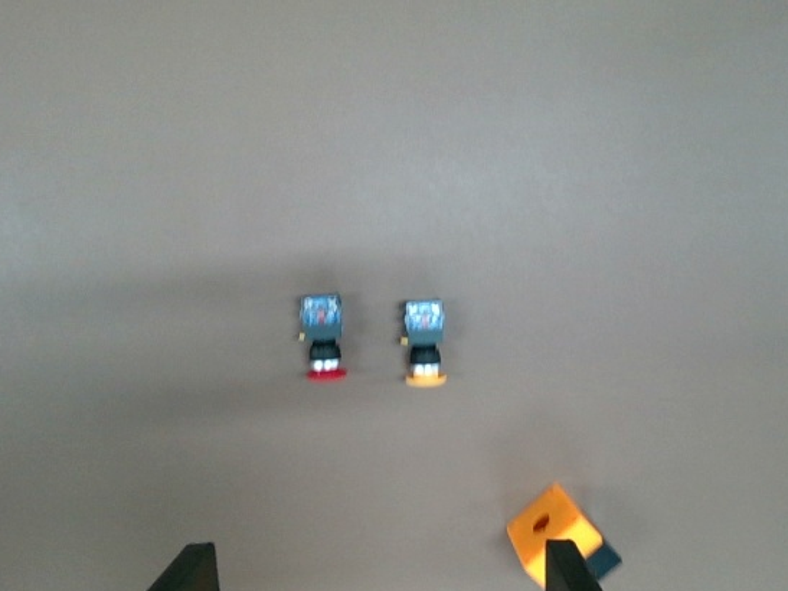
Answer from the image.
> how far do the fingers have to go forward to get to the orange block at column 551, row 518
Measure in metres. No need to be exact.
0.36 metres.
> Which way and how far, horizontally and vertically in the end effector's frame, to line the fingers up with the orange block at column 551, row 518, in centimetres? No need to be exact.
Right by 14 centimetres, then down by 15 centimetres.
